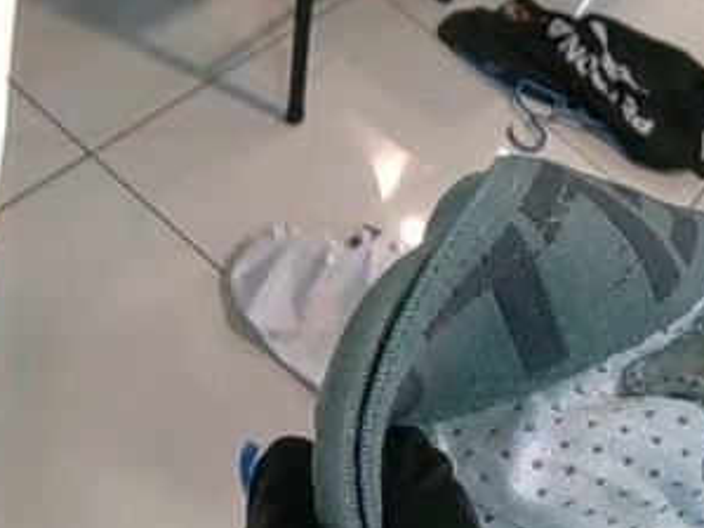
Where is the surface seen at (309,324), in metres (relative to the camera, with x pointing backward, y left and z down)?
(-1.022, 0.044, 0.066)

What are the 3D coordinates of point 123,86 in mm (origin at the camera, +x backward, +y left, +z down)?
(-1146, 270, -209)

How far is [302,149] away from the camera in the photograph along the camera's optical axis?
1.199 meters

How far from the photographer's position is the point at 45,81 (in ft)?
3.626

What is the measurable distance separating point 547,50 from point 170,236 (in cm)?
69.7

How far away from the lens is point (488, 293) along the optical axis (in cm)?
10.6

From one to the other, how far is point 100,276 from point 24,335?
106 mm

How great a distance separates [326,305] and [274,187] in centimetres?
18.9

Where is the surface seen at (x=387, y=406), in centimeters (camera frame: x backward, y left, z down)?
(-7.7, -0.3, 1.2)

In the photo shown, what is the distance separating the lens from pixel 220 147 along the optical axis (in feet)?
3.766

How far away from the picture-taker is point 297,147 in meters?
1.199

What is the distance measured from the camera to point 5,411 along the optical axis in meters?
0.872

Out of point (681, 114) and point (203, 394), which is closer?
point (203, 394)

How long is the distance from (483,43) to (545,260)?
1.379 metres

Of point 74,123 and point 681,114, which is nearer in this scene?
point 74,123

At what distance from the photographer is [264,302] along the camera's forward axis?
1.015m

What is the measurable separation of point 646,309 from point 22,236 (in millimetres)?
942

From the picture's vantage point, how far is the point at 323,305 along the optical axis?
1.031 m

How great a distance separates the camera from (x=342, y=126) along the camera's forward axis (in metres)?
1.253

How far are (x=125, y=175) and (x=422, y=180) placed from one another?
0.387 metres
